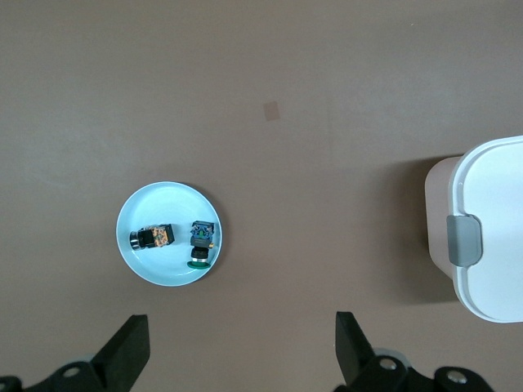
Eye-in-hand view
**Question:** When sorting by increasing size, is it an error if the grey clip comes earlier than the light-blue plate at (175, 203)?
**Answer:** No.

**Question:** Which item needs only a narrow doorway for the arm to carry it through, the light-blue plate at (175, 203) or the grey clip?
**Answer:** The grey clip.

